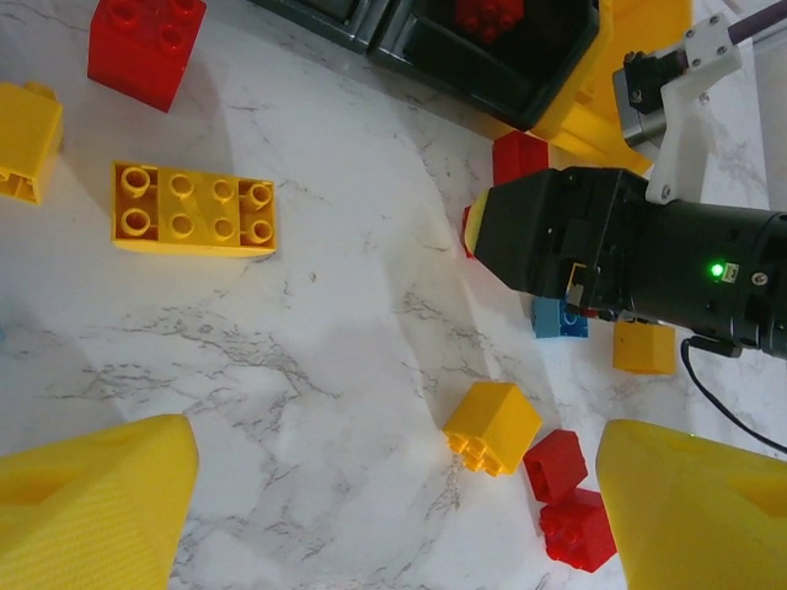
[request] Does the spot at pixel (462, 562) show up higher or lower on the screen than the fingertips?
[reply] In the frame, the spot at pixel (462, 562) appears lower than the fingertips.
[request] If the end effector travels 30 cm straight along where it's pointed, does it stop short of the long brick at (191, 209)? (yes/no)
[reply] no
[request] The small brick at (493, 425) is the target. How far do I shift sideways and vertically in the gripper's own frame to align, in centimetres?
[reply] The gripper should go 5.0 cm to the right and 11.2 cm down.
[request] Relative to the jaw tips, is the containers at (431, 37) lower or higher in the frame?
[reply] In the frame, the containers at (431, 37) appears higher than the jaw tips.
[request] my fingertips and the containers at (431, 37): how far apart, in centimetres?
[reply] It measures 22.1 cm.
